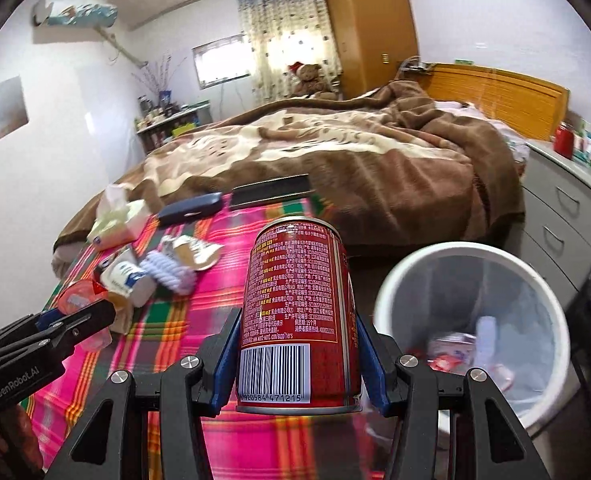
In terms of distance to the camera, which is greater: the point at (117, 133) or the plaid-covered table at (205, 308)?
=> The point at (117, 133).
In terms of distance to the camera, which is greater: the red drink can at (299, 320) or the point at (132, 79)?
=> The point at (132, 79).
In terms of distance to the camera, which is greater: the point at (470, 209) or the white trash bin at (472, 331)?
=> The point at (470, 209).
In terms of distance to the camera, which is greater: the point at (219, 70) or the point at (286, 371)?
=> The point at (219, 70).
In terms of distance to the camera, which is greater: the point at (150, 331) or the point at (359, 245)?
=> The point at (359, 245).
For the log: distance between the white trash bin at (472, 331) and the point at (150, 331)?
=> Approx. 17.8 in.
